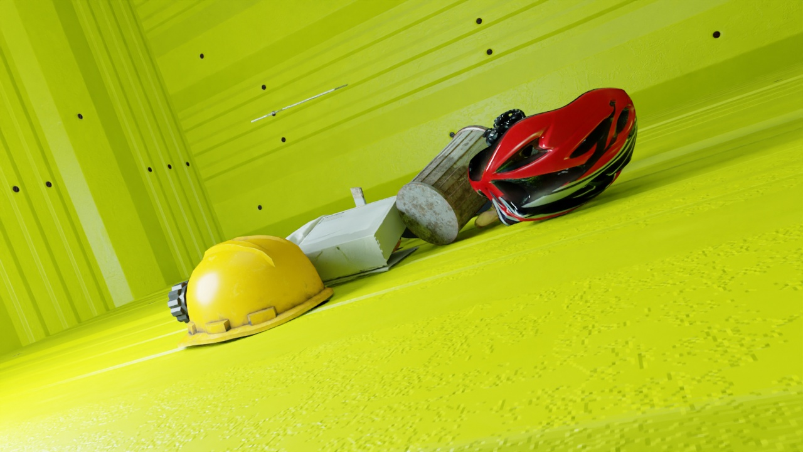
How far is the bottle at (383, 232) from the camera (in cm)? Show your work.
Endpoints: (374, 202), (394, 250)
Real size ≈ 10.0 cm
Size in pixels = √((394 − 374)² + (250 − 202)²) = 52 px
Focal length ≈ 580 px
Depth = focal length × real size / size in pixels = 580 × 10.0 / 52 = 111.5 cm
